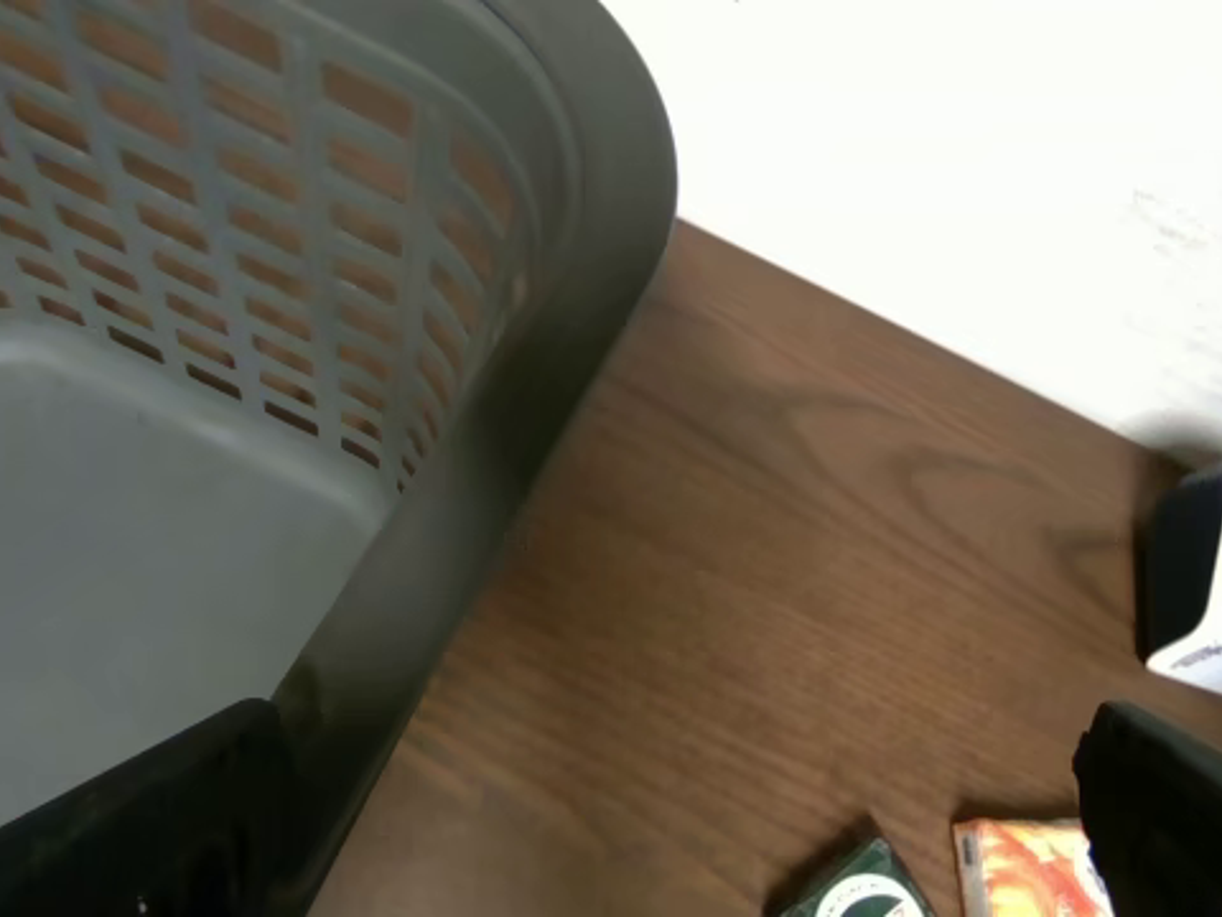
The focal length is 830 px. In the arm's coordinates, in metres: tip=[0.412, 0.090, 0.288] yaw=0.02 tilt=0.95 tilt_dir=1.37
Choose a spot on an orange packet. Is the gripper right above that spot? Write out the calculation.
Orange packet: pixel (1029, 874)
Going straight down, the gripper lands at: (465, 838)
Offset right in the picture ≈ 0.256 m
Offset up in the picture ≈ -0.013 m
Picture right, in the arm's axes = (cos(yaw), sin(yaw)) = (cos(0.02), sin(0.02)) = (1.000, 0.020)
Picture up, in the arm's axes = (-sin(yaw), cos(yaw)) = (-0.020, 1.000)
Move = offset right × picture right + offset up × picture up = 0.256 × (1.000, 0.020) + (-0.013) × (-0.020, 1.000) = (0.256, -0.008) m
Goal = tip + move = (0.412, 0.090) + (0.256, -0.008) = (0.668, 0.082) m
Distance to move = √(0.256² + (-0.008)²) = 0.256 m
Lined up (within 0.02 m)? 0.256 ≥ 0.02, so no
